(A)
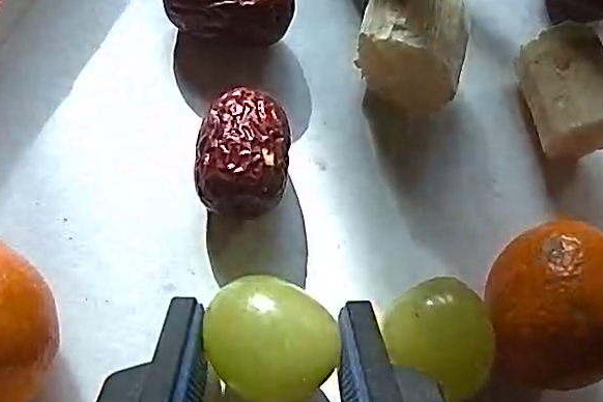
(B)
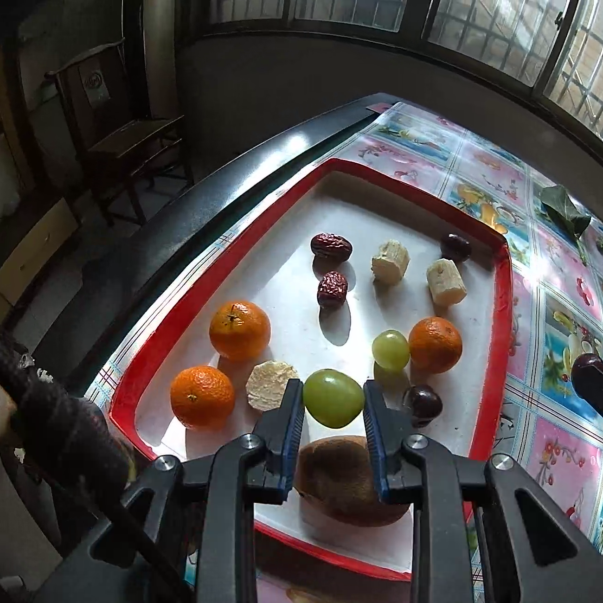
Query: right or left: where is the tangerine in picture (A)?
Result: Right
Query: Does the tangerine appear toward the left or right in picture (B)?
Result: Right
